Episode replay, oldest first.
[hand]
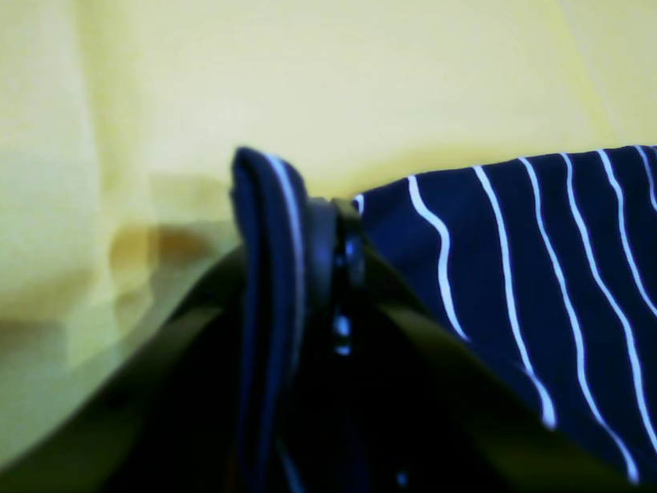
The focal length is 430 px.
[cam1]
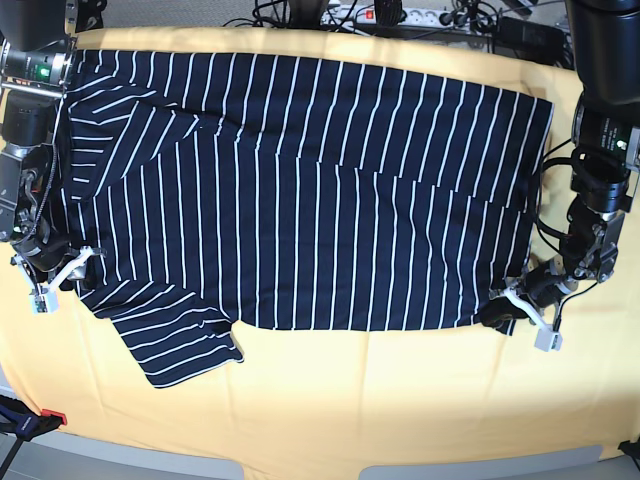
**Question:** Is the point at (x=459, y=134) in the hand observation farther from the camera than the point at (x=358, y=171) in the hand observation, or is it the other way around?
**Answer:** point at (x=459, y=134) in the hand observation

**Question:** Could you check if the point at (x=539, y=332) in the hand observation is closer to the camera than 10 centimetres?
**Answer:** no

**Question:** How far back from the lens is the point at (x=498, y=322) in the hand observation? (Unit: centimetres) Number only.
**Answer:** 18.3

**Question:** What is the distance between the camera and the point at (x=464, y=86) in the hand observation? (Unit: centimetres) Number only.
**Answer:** 20.6

